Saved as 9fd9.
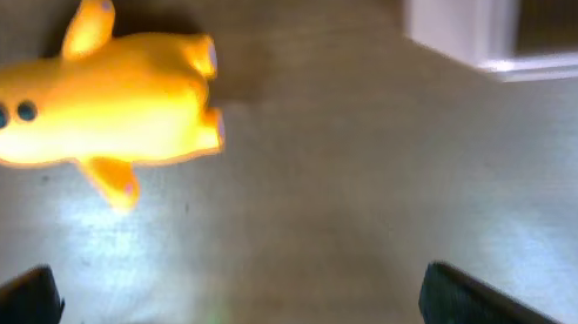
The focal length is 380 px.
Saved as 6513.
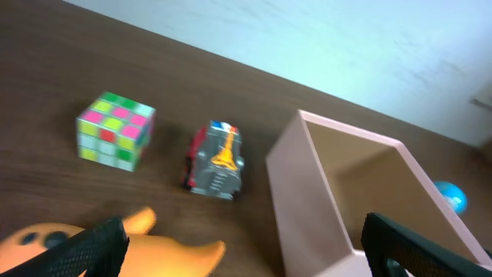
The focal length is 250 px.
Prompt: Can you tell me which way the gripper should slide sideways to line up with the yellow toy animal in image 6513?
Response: left

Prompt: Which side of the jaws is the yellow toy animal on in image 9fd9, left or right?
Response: left

